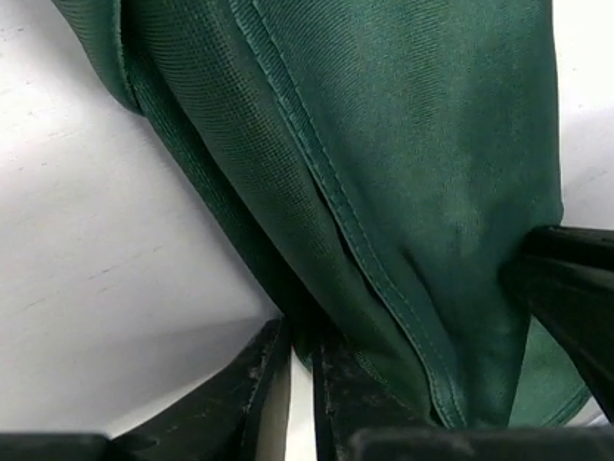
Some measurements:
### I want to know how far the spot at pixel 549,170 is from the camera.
It's about 0.166 m away.

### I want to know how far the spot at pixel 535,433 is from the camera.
It's about 0.033 m away.

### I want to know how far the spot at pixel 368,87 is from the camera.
It's about 0.122 m away.

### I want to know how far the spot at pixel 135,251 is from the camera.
It's about 0.122 m away.

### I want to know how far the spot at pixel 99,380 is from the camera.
It's about 0.132 m away.

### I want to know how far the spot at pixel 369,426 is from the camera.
It's about 0.079 m away.

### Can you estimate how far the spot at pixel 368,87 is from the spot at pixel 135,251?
Around 0.060 m, point to point.

